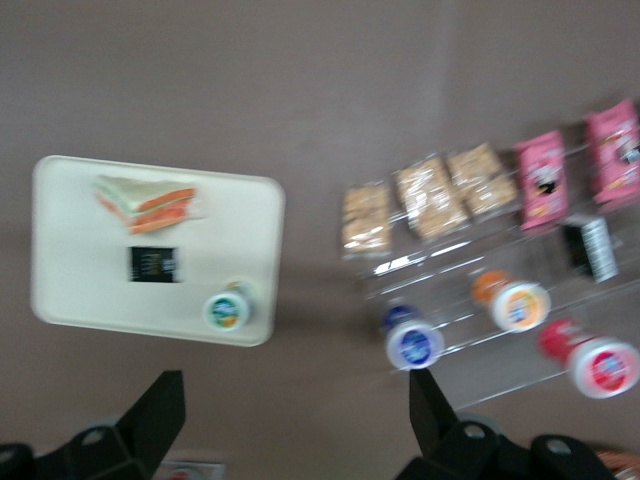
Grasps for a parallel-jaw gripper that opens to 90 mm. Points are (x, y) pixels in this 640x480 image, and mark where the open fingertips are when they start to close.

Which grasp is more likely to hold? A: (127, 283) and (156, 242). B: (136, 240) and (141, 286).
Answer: B

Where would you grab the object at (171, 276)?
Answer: [[140, 238], [164, 286]]

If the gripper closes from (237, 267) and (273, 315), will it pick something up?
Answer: No

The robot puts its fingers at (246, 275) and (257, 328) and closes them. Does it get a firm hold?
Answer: No

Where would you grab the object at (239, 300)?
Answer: [[209, 289], [252, 324]]

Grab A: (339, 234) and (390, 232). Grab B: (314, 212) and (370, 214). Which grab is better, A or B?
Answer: A

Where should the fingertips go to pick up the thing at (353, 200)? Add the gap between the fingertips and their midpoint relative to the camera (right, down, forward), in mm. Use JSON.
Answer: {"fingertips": [[336, 219], [393, 219]], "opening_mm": 84, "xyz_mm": [60, -32, 568]}

